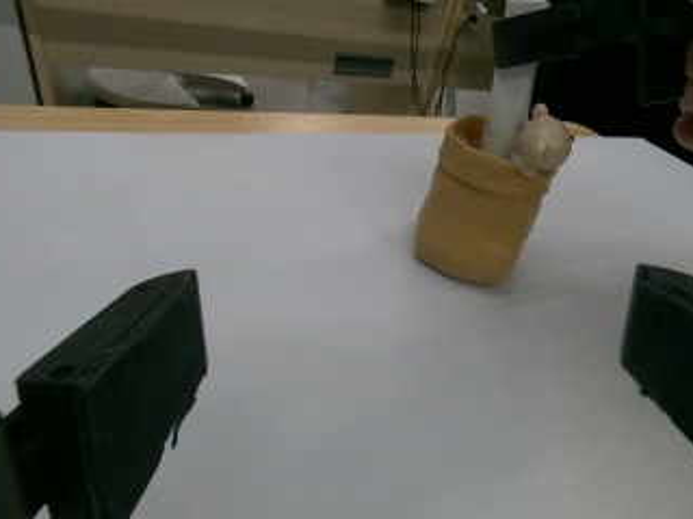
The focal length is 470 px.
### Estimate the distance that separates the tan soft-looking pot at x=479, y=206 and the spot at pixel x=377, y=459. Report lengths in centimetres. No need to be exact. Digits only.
14

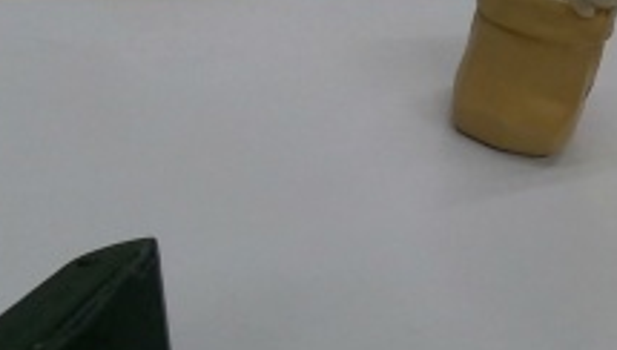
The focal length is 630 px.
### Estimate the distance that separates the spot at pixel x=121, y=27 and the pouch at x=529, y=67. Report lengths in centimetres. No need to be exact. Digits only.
23

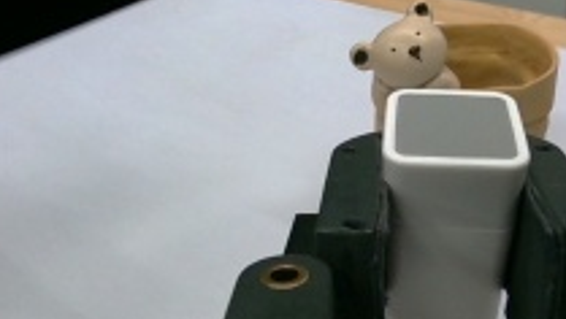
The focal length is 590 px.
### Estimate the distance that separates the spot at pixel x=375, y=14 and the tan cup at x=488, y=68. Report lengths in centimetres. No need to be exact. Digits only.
22

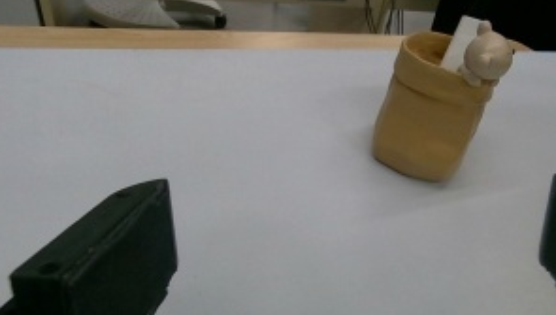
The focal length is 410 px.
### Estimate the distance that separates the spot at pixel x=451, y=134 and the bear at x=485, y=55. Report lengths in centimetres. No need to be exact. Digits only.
6

